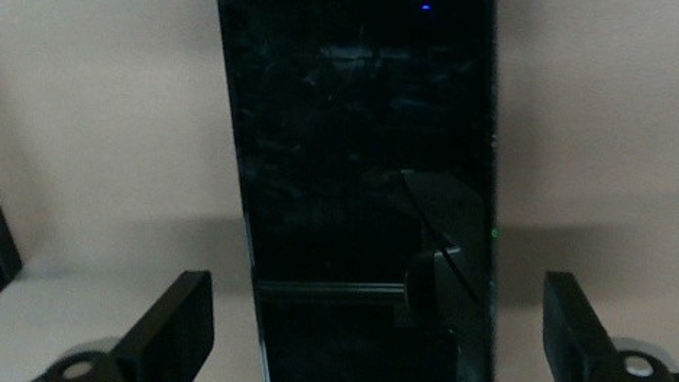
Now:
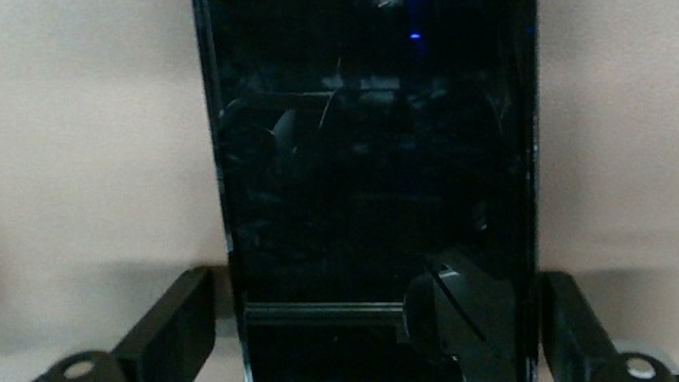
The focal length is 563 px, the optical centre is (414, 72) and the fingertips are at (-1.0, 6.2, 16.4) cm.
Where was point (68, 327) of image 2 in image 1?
[107, 257]
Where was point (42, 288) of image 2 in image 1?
[86, 223]
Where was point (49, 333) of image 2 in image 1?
[92, 262]
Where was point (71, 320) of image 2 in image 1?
[110, 251]
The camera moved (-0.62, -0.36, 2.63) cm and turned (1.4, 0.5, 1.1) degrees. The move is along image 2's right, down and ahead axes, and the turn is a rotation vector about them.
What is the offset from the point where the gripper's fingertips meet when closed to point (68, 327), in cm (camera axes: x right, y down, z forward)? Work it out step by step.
Match in image 1: (107, 257)
Lens distortion: small
Without the rotation = (107, 257) rotated by (-1.4, -0.5, -1.1) degrees = (102, 279)
Parallax in y = 279 - 327 = -48 px
Pixels from centre = 279 - 72 = 207 px
Depth = (focal length · move down - pixels from centre · move ahead) / parallax = (563 · (-0.36) - 207 · 2.63) / (-48) = (-202.68 - 544.41) / (-48) = -747.09 / (-48) = 15.6 cm
Right of the camera ≈ -9.7 cm
Down from the camera ≈ 7.2 cm
From the fingertips = (right, down, depth) - fingertips = (-9.7, 7.2, 15.6) - (-1.0, 6.2, 16.4) = (-8.7, 1.0, -0.8) cm
Between the fingers? no
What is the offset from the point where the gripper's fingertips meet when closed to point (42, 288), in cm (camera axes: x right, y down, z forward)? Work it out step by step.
Match in image 1: (86, 223)
Lens distortion: small
Without the rotation = (86, 223) rotated by (-1.4, -0.5, -1.1) degrees = (80, 245)
Parallax in y = 245 - 288 = -43 px
Pixels from centre = 245 - 72 = 173 px
Depth = (focal length · move down - pixels from centre · move ahead) / parallax = (563 · (-0.36) - 173 · 2.63) / (-43) = (-202.68 - 454.99) / (-43) = -657.67 / (-43) = 15.3 cm
Right of the camera = (x - centre x) · depth / focal length = (42 - 414) · 15.3 / 563 = -10.1 cm
Down from the camera = (y - centre y) · depth / focal length = (288 - 72) · 15.3 / 563 = 5.9 cm
From the fingertips = (right, down, depth) - fingertips = (-10.1, 5.9, 15.3) - (-1.0, 6.2, 16.4) = (-9.1, -0.3, -1.1) cm
Between the fingers? no
